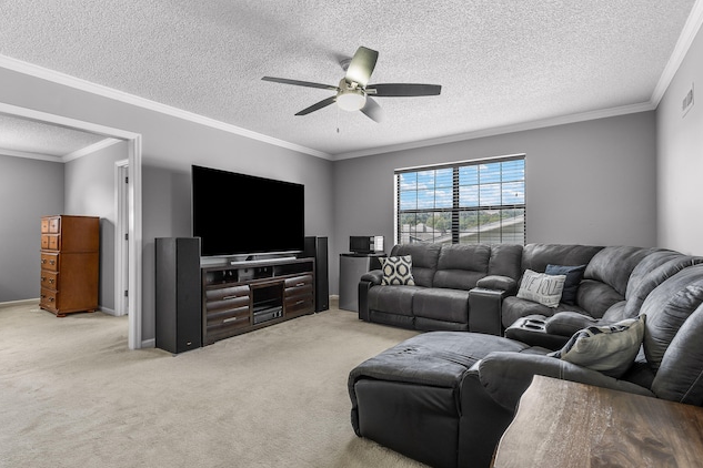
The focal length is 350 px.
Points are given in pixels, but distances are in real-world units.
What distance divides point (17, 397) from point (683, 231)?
5138mm

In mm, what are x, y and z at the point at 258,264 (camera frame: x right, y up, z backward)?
(-1126, -369, -4248)

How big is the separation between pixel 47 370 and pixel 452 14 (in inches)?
163

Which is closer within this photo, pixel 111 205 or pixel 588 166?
pixel 588 166

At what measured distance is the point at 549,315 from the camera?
10.5 ft

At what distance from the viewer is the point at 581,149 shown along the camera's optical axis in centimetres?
417

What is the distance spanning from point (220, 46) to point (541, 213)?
401 centimetres

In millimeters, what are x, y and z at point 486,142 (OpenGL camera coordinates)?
(1852, 1251, -4823)

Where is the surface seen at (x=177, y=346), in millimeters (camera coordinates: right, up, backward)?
(-1662, -1075, -3350)

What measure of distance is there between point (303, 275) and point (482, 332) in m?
2.43

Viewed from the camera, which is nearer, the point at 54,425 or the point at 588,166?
the point at 54,425

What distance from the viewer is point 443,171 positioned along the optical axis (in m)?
5.30

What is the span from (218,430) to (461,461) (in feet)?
4.49

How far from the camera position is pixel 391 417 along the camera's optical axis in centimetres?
181

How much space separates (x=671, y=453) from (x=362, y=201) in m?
5.37

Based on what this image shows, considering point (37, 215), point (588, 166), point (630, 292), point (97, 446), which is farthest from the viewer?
point (37, 215)

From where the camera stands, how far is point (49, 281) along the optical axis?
5.09m

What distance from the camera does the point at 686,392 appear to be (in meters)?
1.04

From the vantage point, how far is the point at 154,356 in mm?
3314

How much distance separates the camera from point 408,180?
5627 mm

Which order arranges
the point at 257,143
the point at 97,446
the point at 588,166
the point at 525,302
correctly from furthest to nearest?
the point at 257,143 > the point at 588,166 > the point at 525,302 > the point at 97,446

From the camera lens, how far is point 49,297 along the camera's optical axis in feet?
16.7

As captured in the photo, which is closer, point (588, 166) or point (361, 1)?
point (361, 1)
